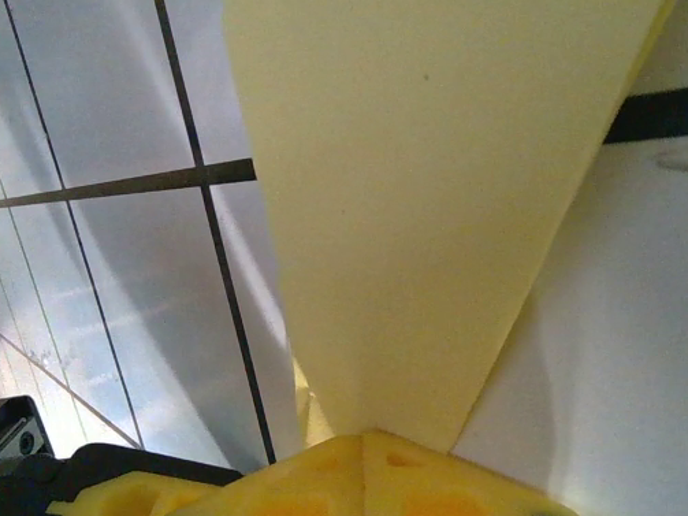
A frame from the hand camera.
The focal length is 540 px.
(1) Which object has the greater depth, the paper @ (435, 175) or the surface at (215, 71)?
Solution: surface at (215, 71)
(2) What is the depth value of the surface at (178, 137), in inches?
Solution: 4.4
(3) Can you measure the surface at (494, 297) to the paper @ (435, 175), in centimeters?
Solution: 1.6
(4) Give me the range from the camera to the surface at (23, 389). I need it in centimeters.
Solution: 42.1
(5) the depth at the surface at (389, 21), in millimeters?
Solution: 64
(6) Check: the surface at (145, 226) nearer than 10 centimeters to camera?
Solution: No.
